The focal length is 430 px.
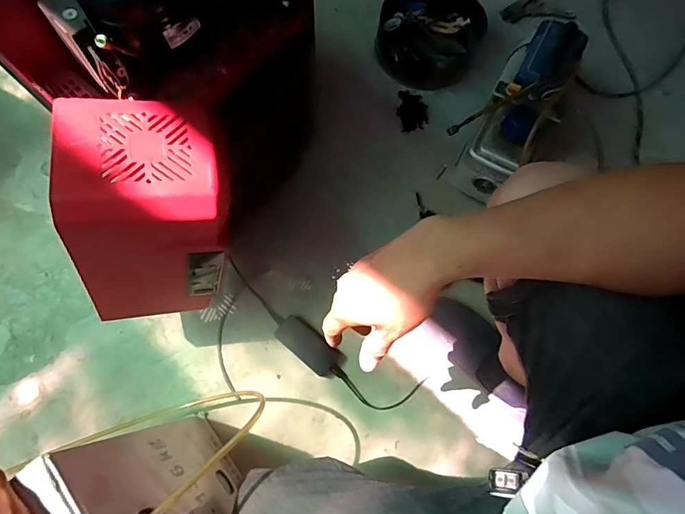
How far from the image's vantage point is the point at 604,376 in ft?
1.340

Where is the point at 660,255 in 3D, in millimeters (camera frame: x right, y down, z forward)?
(222, -1, 308)

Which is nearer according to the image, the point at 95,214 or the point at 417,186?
the point at 95,214

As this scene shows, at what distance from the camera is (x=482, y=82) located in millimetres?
995

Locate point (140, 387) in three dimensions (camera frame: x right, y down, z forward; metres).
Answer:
(-0.377, 0.241, 0.807)

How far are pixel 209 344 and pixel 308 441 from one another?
0.834 ft

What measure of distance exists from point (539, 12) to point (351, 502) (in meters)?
1.142

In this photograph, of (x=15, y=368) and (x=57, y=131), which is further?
(x=15, y=368)

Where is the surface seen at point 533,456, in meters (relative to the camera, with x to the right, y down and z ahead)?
(0.200, 0.208, 0.466)

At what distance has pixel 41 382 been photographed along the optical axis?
2.617 feet

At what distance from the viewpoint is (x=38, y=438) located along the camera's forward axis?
0.769m

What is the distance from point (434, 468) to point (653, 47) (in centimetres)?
105.2

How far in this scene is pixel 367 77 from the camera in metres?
0.998

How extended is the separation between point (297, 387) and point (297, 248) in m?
0.268

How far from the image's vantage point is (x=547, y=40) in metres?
0.770

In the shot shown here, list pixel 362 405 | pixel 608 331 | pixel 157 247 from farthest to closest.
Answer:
pixel 362 405
pixel 157 247
pixel 608 331

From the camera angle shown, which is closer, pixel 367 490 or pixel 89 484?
pixel 89 484

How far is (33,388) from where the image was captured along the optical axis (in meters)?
0.795

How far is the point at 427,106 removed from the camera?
37.87 inches

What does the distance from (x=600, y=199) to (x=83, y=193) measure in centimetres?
46.4

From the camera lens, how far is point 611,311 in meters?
0.382

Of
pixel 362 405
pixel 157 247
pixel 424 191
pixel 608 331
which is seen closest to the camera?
pixel 608 331

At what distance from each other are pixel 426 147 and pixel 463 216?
68.2 centimetres
